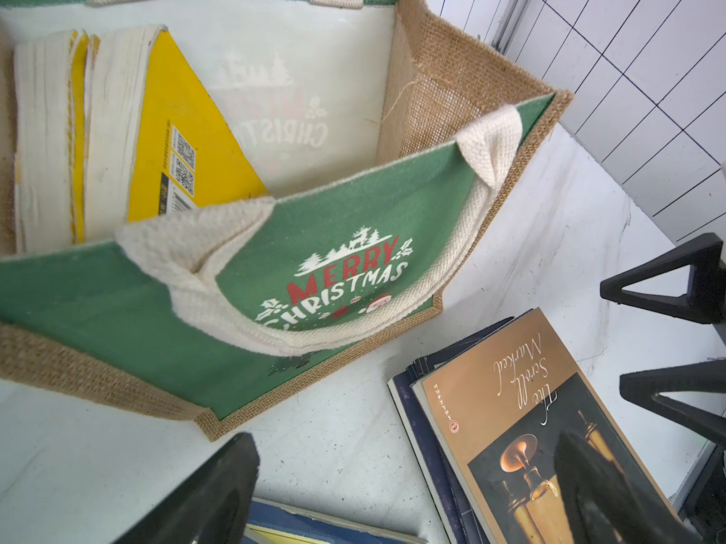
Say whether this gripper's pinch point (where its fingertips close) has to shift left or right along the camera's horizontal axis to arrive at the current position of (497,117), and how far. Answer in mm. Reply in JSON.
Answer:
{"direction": "right", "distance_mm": 47}

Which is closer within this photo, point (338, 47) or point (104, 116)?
point (104, 116)

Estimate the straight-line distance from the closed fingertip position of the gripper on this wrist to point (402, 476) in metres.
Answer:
0.220

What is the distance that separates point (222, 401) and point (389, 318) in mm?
140

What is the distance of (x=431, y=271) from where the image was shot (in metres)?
0.207

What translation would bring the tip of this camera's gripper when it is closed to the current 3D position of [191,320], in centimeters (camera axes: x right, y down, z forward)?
(-6.8, -3.6, 1.6)

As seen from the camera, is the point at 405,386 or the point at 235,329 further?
the point at 405,386

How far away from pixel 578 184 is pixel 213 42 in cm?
53.8

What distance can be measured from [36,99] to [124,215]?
0.059 metres

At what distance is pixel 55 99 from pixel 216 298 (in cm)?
11.7

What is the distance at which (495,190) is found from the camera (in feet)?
0.494

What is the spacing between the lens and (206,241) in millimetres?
92

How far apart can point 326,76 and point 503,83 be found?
150mm

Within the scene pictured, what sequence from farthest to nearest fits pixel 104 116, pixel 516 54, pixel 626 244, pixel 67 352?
pixel 516 54, pixel 626 244, pixel 104 116, pixel 67 352

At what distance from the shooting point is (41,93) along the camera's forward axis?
142 mm

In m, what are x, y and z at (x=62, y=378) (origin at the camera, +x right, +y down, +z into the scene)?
(-0.103, 0.035, 0.120)

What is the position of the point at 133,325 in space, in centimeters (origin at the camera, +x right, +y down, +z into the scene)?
(-8.2, 1.8, 12.2)

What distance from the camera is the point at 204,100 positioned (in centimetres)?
21.1

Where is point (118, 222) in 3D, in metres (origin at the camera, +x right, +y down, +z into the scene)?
(-0.090, -0.017, 0.127)

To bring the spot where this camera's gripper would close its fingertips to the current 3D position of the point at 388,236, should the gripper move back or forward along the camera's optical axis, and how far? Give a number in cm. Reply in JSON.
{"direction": "forward", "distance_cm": 7.9}

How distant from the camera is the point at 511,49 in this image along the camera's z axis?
66.1cm

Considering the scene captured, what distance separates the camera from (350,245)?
0.161 m

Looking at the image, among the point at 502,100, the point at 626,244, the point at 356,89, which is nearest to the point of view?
the point at 502,100

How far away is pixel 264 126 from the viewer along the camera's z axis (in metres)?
0.273

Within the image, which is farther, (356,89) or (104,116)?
(356,89)

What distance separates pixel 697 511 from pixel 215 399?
48.5cm

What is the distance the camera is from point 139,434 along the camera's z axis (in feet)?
0.888
